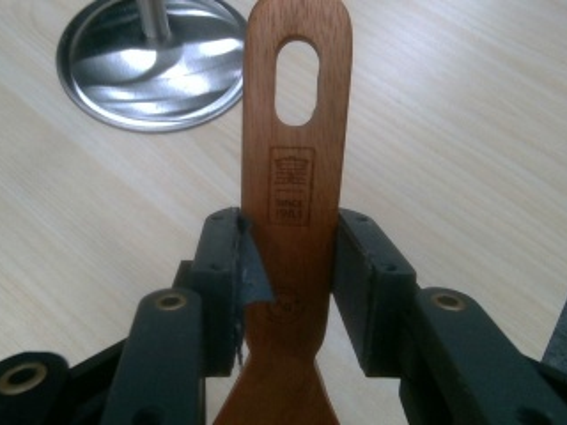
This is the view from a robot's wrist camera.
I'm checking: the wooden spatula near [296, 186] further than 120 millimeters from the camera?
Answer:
no
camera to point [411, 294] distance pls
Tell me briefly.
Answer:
74 millimeters from the camera.
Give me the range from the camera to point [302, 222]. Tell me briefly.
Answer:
Roughly 91 millimeters from the viewpoint.
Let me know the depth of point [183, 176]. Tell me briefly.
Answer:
Maybe 247 millimeters.
